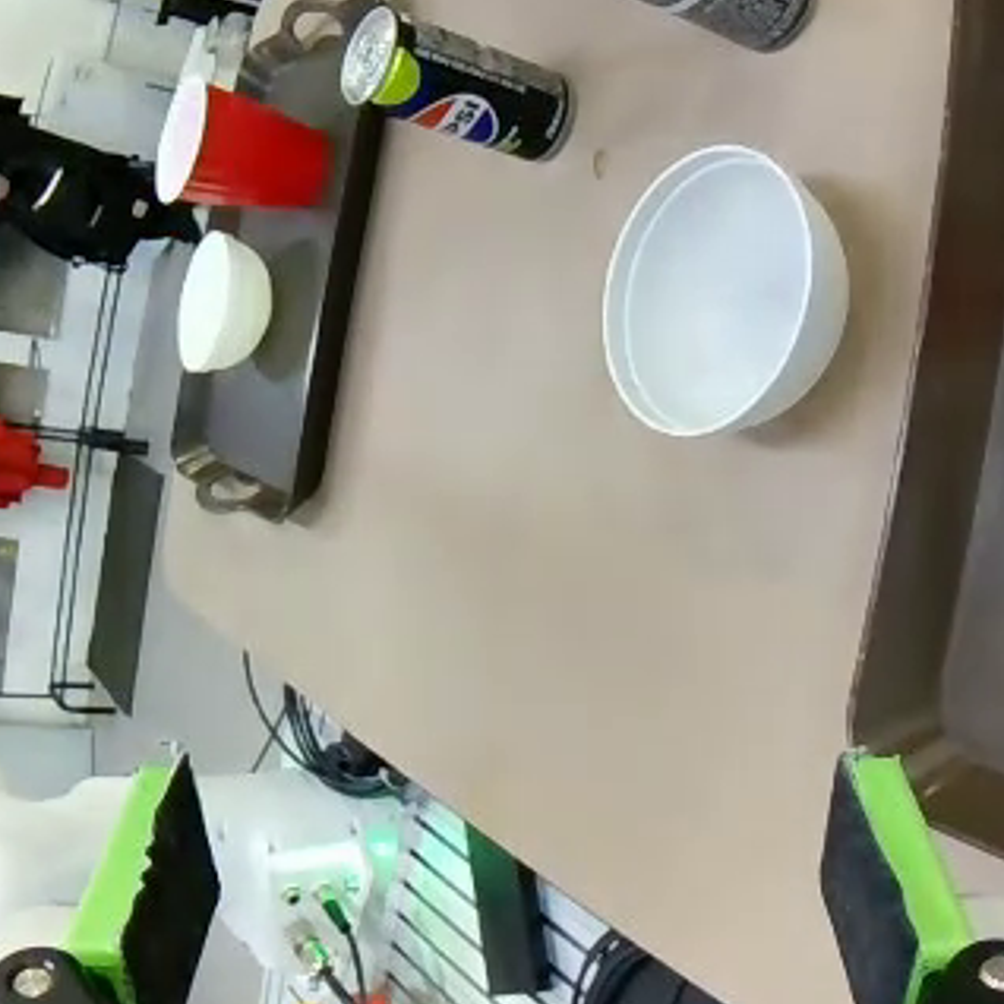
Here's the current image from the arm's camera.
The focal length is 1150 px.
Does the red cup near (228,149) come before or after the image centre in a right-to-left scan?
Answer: after
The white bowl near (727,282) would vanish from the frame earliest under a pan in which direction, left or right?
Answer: left
